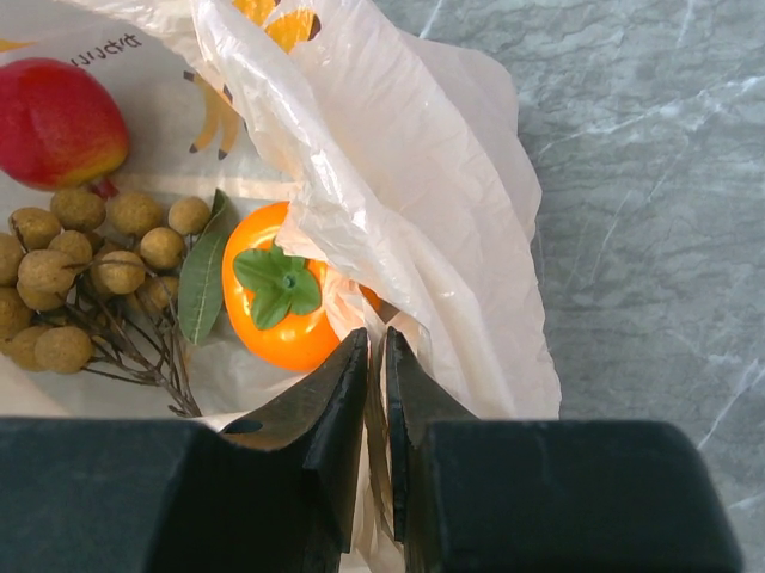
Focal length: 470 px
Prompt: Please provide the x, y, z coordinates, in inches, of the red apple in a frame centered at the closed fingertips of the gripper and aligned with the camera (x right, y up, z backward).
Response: [-7.0, 4.2, -4.3]

